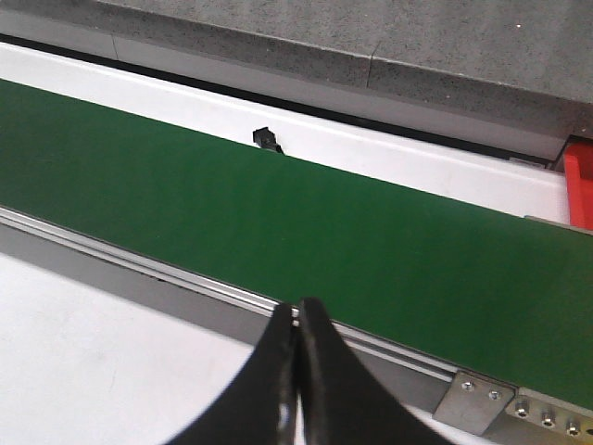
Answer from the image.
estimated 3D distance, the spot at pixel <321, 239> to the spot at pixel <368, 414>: 27.7 cm
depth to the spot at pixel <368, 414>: 6.6 cm
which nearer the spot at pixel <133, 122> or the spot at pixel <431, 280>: The spot at pixel <431, 280>
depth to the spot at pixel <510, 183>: 50.5 cm
